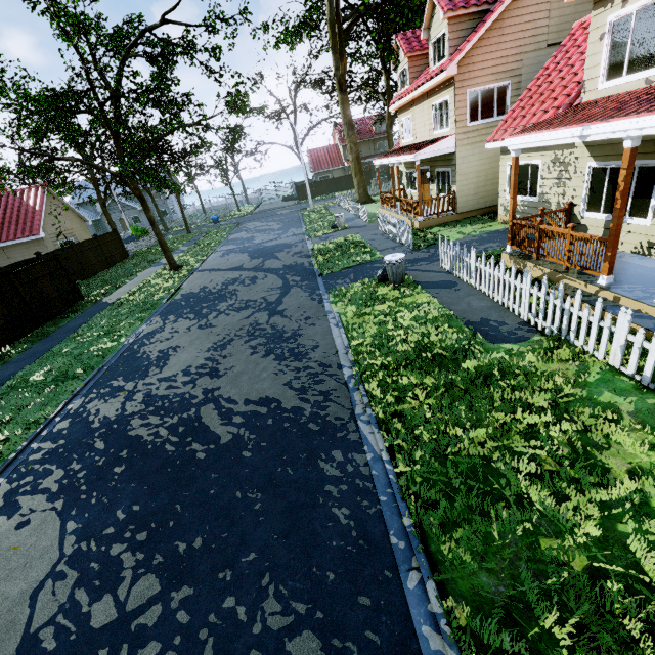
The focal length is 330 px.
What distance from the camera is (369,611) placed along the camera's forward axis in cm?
323

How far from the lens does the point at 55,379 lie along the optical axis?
369 inches

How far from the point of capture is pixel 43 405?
8094 mm

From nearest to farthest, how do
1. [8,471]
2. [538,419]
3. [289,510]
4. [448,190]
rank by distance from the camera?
[289,510] < [538,419] < [8,471] < [448,190]

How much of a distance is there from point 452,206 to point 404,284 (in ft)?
28.2

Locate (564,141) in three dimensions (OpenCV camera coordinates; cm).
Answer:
(506, -396, 699)

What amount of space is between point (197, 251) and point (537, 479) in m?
25.6

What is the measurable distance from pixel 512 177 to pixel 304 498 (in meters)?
9.62

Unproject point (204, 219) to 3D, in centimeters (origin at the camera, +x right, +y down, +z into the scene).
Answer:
(-1884, -1649, 5003)

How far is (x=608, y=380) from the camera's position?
5.02 m

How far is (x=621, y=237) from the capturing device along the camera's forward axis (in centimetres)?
827

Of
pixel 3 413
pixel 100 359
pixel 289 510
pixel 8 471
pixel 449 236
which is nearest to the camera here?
pixel 289 510

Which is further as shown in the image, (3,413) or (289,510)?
(3,413)

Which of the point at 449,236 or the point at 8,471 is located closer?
the point at 8,471

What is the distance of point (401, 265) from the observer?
33.1 feet

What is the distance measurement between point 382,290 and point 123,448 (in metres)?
7.75

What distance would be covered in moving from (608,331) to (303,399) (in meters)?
5.27

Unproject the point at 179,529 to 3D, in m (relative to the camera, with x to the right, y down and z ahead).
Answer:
(-1.99, 2.72, 4.41)

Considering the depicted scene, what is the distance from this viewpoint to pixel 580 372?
5.35m

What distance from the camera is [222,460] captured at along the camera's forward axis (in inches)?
213

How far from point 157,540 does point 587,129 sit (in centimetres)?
1006

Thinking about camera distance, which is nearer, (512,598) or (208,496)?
(512,598)

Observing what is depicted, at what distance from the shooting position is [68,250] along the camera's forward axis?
2089 centimetres
